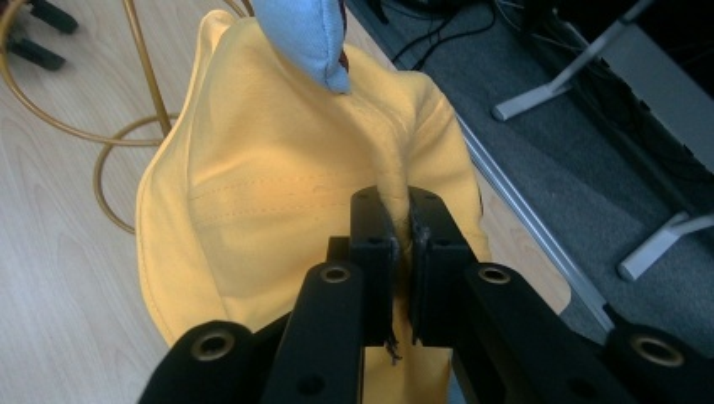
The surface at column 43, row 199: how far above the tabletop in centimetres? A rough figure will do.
approximately 0 centimetres
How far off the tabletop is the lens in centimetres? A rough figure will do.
approximately 40 centimetres
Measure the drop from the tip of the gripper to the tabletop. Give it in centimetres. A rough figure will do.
approximately 30 centimetres
